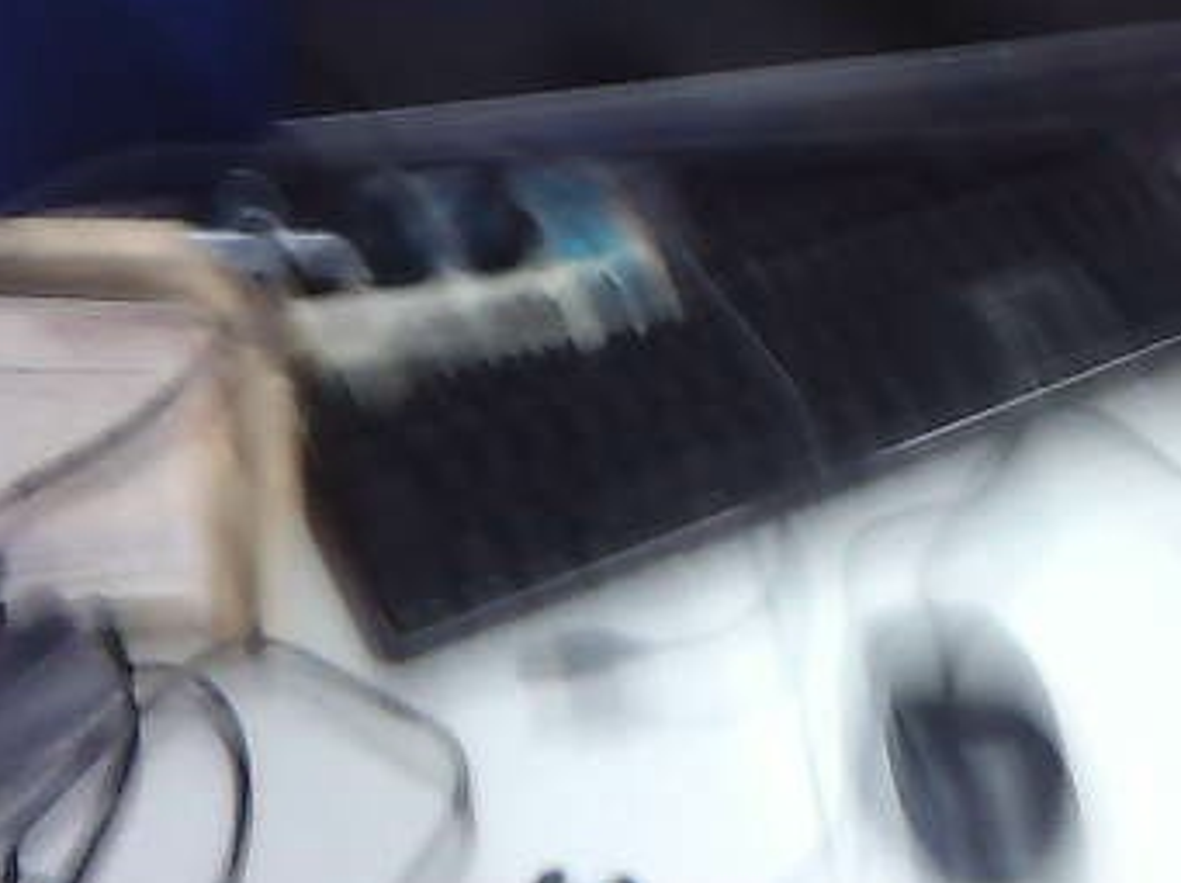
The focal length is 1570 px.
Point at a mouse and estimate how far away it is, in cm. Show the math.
Location: (974, 749)
Endpoints: (893, 775), (1054, 724)
Apparent span = sqrt((1054 - 893)^2 + (775 - 724)^2) = 169 px
Real span ≈ 6.3 cm
Distance = focal length * real span / apparent span = 1570 * 6.3 / 169 = 58.5 cm
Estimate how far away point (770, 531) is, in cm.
63.7
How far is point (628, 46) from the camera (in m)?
0.598
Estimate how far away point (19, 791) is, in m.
0.500
